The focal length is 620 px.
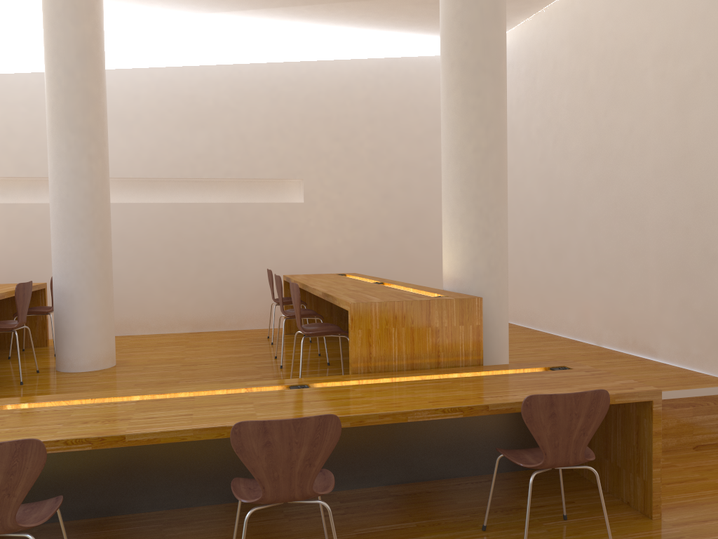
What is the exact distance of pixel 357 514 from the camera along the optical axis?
298 cm

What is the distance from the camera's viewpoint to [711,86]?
411 centimetres

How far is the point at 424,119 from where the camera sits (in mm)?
7170

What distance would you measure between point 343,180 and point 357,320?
3885 mm

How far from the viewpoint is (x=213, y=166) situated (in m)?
6.65

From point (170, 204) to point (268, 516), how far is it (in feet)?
14.2

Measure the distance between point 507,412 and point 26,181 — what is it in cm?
575

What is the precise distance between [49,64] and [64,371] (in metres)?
2.27

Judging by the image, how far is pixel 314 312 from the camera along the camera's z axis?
5.01 metres

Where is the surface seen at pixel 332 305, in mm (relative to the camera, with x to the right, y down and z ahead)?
(-274, 376, 6475)

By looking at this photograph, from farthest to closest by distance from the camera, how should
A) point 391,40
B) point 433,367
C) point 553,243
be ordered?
point 391,40 > point 553,243 > point 433,367

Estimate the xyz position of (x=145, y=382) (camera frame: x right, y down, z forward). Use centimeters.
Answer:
(-146, 77, 426)

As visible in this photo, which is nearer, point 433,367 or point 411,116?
point 433,367

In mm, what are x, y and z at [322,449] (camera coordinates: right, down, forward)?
(-128, 640, 2213)

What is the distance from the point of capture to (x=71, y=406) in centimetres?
273

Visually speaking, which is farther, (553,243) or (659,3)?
(553,243)

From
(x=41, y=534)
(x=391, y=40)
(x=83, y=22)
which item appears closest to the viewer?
(x=41, y=534)

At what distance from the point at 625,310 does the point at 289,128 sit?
3911 millimetres

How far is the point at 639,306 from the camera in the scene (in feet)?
15.9

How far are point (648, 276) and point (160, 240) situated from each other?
4678 millimetres

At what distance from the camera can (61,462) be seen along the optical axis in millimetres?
2947

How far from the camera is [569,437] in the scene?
249cm
